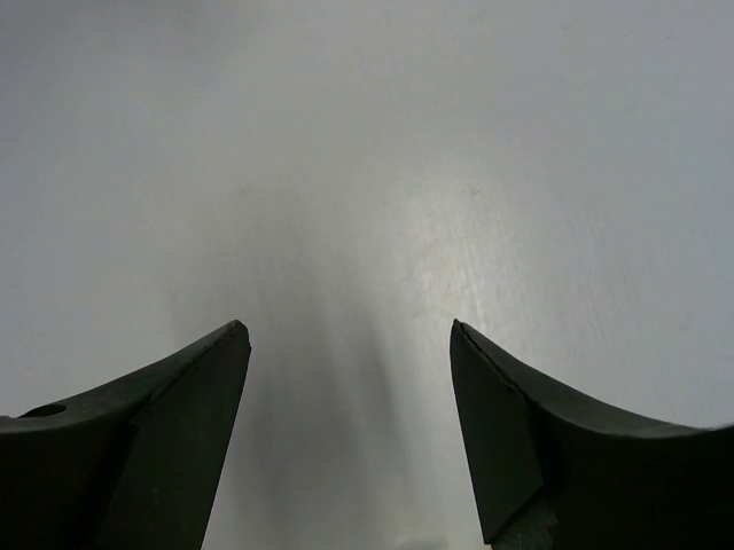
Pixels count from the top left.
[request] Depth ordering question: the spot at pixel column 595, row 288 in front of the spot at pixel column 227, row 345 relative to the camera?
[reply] No
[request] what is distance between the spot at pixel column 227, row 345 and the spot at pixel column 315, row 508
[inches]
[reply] 7.8 inches
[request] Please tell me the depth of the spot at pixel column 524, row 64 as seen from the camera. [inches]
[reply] 11.6 inches
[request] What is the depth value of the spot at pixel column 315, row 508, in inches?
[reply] 11.1 inches
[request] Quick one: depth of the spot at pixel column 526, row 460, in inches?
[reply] 3.1 inches
